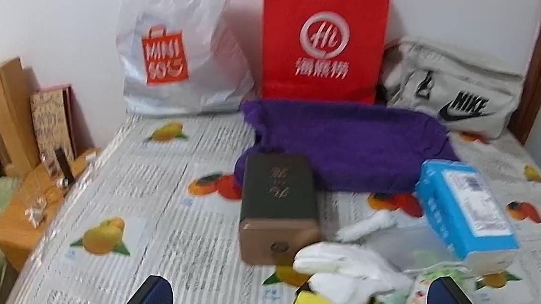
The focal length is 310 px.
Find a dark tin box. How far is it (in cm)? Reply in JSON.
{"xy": [279, 204], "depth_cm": 30.5}
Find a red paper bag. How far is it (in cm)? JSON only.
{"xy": [323, 35], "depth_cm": 50.2}
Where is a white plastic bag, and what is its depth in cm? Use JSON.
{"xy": [175, 35], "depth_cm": 41.4}
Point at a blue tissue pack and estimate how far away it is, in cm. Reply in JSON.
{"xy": [464, 209], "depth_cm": 32.9}
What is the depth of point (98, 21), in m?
0.533
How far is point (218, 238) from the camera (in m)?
0.343
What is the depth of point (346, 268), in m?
0.252
